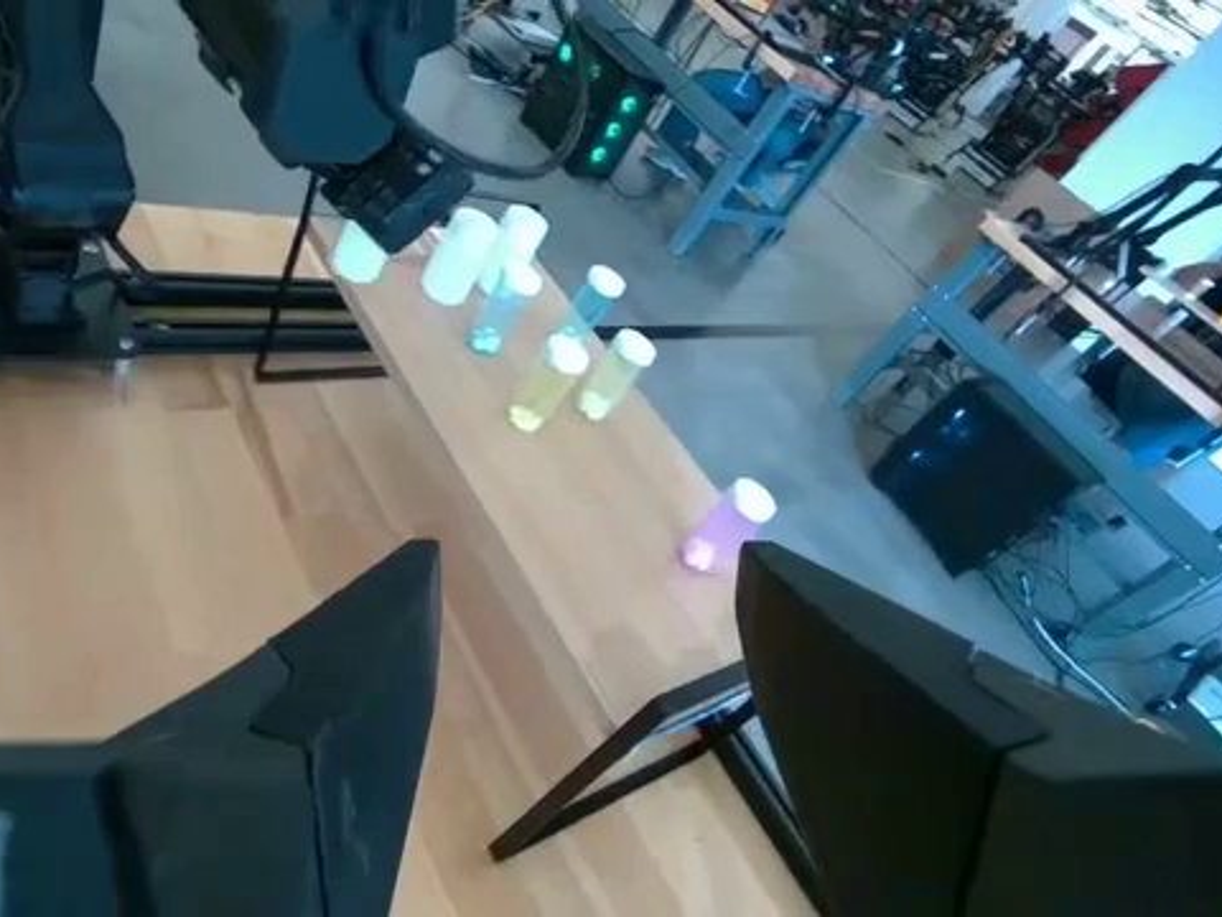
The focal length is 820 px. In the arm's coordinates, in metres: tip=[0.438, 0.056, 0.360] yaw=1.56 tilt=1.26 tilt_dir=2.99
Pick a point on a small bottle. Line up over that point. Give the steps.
Small bottle: pixel (563, 365)
Spot straight below the gripper: below the picture
Gap right in the picture ≈ 0.098 m
Gap up in the picture ≈ 0.322 m
Picture right, in the arm's axes = (cos(yaw), sin(yaw)) = (cos(1.56), sin(1.56)) = (0.011, 1.000)
Picture up, in the arm's axes = (-sin(yaw), cos(yaw)) = (-1.000, 0.011)
Move = gap right × picture right + gap up × picture up = 0.098 × (0.011, 1.000) + 0.322 × (-1.000, 0.011) = (-0.321, 0.102) m
Goal = tip + move = (0.438, 0.056) + (-0.321, 0.102) = (0.117, 0.158) m
Length of the move = √((-0.321)² + 0.102²) = 0.337 m
Lined up to begin with (within 0.02 m)? 0.337 ≥ 0.02, so no
